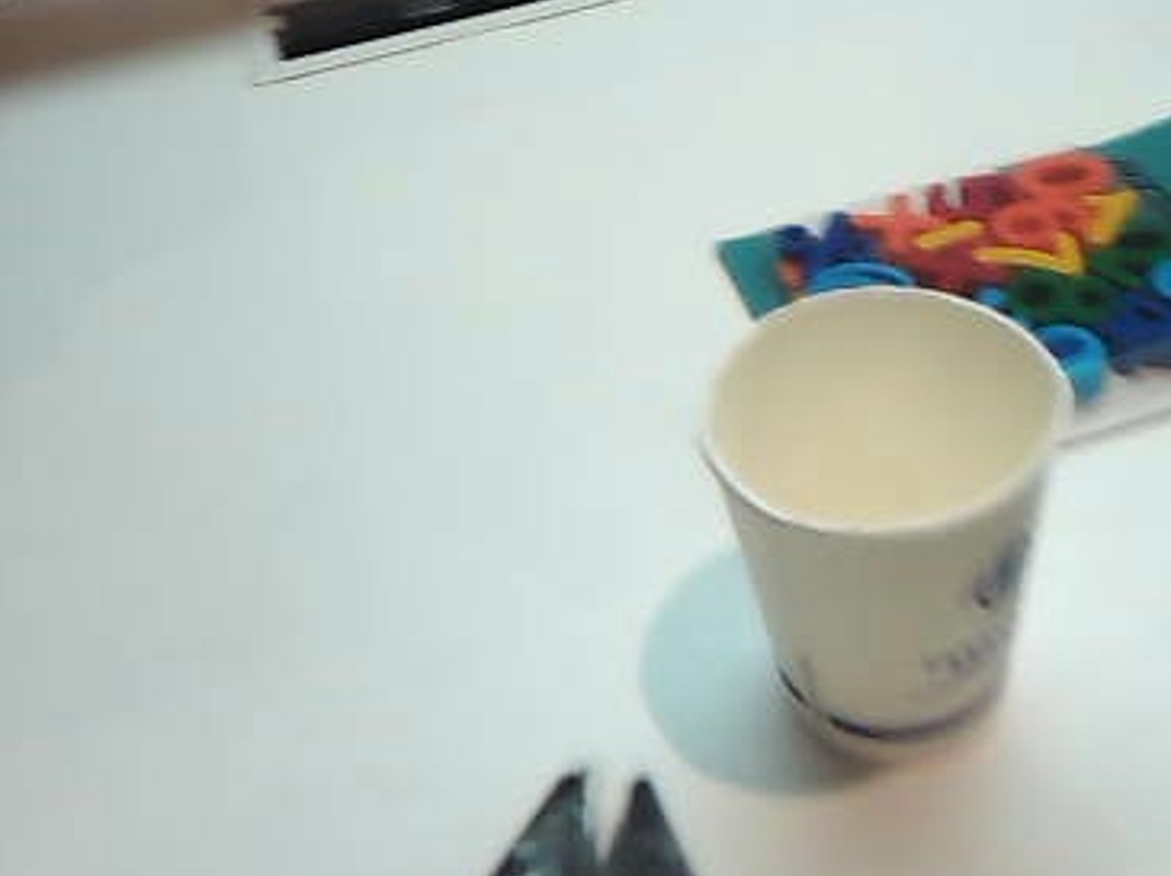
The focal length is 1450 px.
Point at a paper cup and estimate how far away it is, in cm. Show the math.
Pixel: (883, 418)
Opposite edges: (810, 722), (921, 290)
Apparent span = √((921 − 810)² + (722 − 290)²) = 446 px
Actual span ≈ 9.8 cm
Distance = focal length × actual span / apparent span = 1450 × 9.8 / 446 = 31.9 cm
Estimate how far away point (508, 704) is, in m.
0.346
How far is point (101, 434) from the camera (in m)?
0.436
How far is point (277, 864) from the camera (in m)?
0.319
